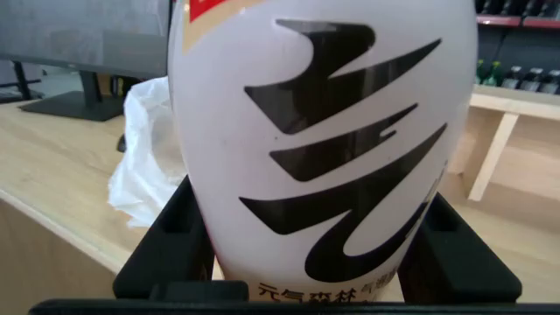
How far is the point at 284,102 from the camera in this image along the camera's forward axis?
0.174ft

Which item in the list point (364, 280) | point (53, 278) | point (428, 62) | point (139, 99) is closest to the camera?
point (428, 62)

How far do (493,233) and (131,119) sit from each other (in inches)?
22.01

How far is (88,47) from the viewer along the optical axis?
2.301 ft

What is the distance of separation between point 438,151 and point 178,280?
0.07 m

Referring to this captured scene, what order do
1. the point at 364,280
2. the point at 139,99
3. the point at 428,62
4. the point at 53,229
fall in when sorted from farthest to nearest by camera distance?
1. the point at 139,99
2. the point at 53,229
3. the point at 364,280
4. the point at 428,62

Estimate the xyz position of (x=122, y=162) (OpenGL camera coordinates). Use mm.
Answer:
(-214, -6, -385)

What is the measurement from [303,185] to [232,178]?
1.6 cm

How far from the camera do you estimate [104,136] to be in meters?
0.62

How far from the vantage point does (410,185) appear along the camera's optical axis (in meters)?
0.06

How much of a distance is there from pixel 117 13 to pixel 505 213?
899 mm

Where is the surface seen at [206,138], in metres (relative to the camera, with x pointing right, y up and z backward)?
(-0.016, 0.004, -0.061)

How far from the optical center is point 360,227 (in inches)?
2.64

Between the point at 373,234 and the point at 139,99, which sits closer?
the point at 373,234

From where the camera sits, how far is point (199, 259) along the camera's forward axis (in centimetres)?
7.8

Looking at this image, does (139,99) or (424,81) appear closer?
(424,81)

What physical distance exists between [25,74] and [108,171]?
2.674ft

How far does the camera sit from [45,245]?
895 millimetres

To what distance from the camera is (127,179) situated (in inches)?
14.52

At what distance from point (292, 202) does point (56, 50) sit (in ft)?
2.98

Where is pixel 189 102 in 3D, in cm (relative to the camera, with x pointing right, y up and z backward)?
(-1.9, 1.2, -6.0)

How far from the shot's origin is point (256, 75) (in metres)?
0.05
